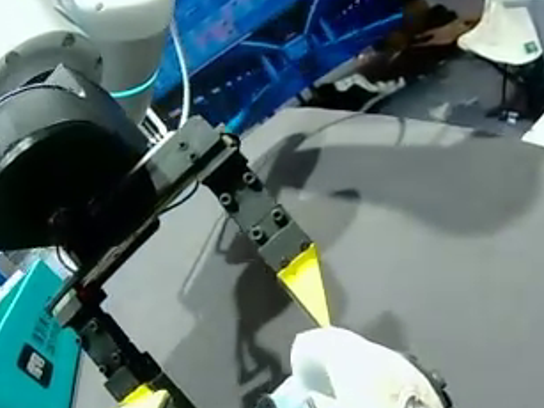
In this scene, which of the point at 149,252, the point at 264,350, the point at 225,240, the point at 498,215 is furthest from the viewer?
the point at 149,252

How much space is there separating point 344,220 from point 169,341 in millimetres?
240

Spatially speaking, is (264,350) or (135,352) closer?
(135,352)

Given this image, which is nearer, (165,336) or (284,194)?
(165,336)

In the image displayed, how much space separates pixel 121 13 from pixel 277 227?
21.4 centimetres

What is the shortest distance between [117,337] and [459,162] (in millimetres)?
346

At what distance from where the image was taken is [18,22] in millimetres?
157

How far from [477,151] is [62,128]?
1.213 ft

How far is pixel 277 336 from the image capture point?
310 millimetres

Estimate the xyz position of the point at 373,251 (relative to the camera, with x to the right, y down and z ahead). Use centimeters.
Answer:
(9.1, 4.0, 32.7)

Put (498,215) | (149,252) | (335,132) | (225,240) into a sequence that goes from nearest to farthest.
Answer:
1. (498,215)
2. (225,240)
3. (335,132)
4. (149,252)

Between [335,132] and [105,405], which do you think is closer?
[105,405]

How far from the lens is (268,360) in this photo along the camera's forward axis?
0.291 m

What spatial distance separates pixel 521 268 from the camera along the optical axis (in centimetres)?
21.6

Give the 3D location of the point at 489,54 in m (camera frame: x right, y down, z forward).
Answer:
(1.047, -0.763, 1.498)

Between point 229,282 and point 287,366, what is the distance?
6.70 inches

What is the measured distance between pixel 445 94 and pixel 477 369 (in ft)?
8.207

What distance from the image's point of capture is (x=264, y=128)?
89.3 cm

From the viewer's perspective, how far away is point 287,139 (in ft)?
2.379

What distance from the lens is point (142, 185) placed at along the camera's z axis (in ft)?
0.537

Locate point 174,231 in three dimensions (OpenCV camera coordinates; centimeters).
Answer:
(-18.3, 4.9, 69.0)

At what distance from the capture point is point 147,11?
26.1cm

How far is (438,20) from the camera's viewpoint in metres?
3.304
